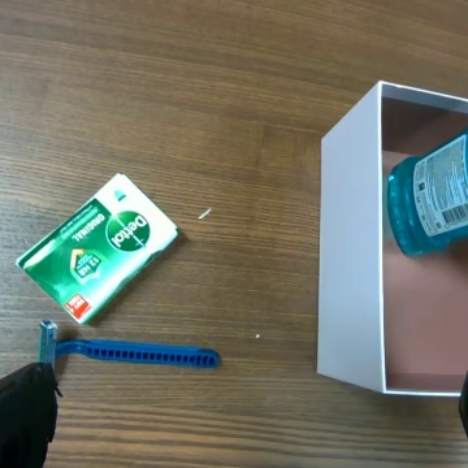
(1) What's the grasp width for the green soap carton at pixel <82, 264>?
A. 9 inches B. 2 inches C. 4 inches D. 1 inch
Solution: B. 2 inches
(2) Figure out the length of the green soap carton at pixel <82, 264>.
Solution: 3 inches
